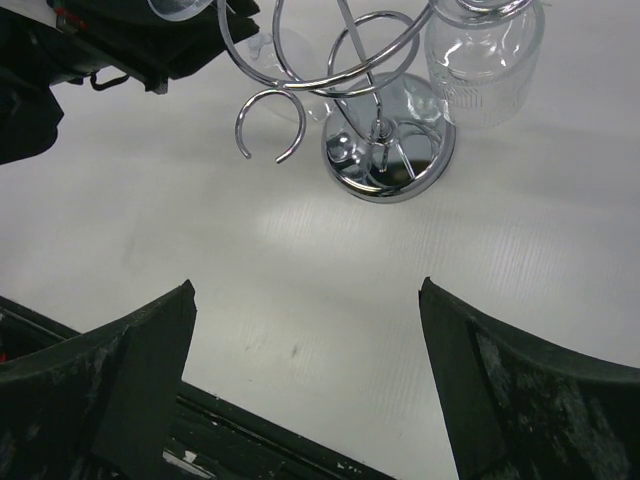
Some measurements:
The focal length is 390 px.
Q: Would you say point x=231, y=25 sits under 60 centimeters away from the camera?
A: yes
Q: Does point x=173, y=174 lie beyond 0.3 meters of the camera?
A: yes
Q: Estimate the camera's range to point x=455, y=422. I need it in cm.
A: 11.1 centimeters
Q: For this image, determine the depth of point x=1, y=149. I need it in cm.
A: 33.5 centimeters
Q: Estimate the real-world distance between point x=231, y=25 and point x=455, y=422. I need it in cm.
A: 30.5 centimeters
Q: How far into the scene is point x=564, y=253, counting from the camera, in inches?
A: 14.7 inches
